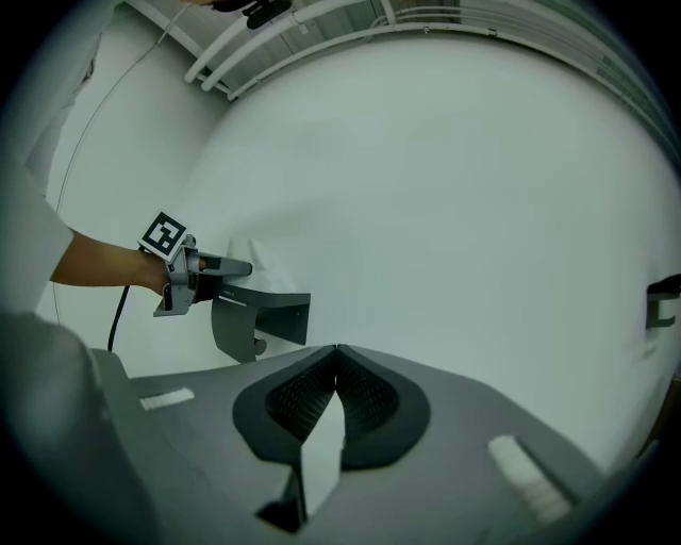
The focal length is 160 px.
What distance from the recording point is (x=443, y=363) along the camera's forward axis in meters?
0.21

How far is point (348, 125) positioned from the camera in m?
0.35

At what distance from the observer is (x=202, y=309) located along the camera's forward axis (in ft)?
1.50

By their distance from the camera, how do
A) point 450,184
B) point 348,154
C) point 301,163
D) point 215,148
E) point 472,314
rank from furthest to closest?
point 215,148 > point 301,163 > point 348,154 > point 450,184 > point 472,314

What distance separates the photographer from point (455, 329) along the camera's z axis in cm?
21.4

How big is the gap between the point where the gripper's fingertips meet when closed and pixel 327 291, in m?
0.20

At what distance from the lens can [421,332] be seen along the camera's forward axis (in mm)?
235

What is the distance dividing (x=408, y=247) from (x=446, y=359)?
0.647 feet

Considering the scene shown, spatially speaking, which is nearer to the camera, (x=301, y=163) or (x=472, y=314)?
(x=472, y=314)

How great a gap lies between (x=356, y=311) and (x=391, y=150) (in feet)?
1.13

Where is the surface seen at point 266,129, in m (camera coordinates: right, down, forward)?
(-0.304, -0.578, 0.505)

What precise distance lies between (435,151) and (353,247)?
0.884 feet

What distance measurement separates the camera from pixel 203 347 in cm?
43.6

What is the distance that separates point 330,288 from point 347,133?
39.6 cm

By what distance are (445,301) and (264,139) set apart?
76.3 cm

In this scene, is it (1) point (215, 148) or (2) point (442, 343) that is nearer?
(2) point (442, 343)

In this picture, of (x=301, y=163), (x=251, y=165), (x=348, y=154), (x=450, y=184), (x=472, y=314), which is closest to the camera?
(x=472, y=314)

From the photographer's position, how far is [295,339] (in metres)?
0.31

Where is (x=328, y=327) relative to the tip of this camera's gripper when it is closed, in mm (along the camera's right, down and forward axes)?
(-16, 58, 187)

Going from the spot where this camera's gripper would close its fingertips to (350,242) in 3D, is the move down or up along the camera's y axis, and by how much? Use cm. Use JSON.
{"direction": "up", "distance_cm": 10.4}

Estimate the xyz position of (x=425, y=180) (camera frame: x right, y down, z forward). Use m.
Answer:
(0.162, -0.169, 0.264)

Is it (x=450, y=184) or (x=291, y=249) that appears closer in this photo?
(x=450, y=184)

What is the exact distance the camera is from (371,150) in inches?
12.34

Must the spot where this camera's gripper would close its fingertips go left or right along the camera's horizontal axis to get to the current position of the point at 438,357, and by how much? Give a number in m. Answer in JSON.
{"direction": "right", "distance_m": 0.167}

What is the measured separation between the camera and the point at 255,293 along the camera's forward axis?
0.738 feet

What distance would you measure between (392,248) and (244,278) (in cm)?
27.0

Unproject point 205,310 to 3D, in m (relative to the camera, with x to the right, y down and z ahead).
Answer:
(-0.460, 0.142, 0.448)
